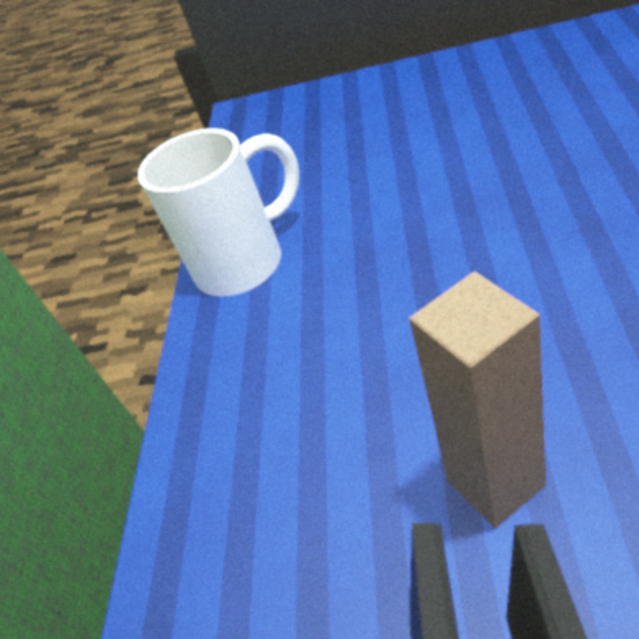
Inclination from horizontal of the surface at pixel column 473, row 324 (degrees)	0
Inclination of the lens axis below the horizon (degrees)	45
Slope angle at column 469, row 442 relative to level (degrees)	90
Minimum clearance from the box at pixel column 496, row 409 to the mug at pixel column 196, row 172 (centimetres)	20.0
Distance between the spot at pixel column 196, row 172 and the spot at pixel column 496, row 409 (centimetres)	29.5
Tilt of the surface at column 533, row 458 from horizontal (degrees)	90
